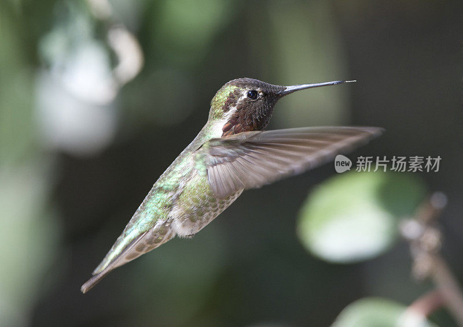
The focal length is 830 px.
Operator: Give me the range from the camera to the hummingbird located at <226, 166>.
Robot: 23.4 cm
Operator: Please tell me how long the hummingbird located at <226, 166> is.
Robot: 9.6 cm
